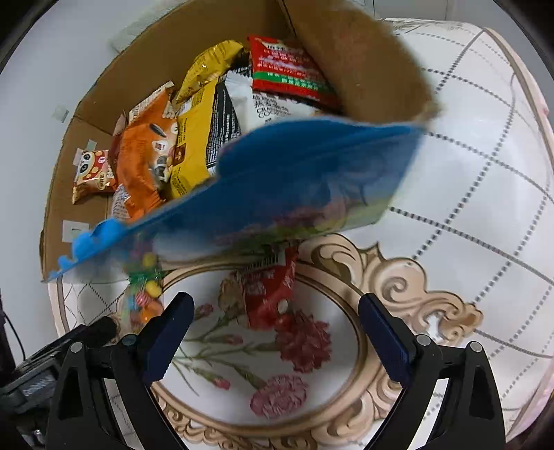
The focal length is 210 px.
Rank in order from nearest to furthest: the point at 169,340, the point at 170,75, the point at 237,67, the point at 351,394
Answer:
the point at 169,340 → the point at 351,394 → the point at 237,67 → the point at 170,75

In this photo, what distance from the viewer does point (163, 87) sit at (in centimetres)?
20.1

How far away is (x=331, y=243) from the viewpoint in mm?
150

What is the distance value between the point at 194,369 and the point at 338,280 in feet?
0.483

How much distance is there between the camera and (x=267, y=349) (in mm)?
146

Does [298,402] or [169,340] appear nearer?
[169,340]

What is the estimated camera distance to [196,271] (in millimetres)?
181

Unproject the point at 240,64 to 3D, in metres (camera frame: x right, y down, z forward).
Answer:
(-0.032, -0.149, 0.144)

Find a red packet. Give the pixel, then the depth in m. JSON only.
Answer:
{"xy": [268, 294], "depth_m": 0.128}

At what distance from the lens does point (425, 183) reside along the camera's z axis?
0.365 feet

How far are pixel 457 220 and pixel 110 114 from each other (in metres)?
0.422

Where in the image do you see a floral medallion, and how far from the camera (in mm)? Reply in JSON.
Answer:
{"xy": [298, 346], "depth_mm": 140}

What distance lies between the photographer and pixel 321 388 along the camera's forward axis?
122mm

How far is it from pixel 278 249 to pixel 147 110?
14.7 cm

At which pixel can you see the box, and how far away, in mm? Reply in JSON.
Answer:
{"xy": [364, 62], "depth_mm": 60}

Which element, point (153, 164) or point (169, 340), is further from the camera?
point (153, 164)

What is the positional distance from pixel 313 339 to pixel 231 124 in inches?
6.11

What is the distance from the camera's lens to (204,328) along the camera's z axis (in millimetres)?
166

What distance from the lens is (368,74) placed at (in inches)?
2.44

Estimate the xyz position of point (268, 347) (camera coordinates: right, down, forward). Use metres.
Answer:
(-0.006, 0.086, 0.147)

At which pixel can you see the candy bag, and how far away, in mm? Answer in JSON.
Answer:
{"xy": [145, 298], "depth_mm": 181}
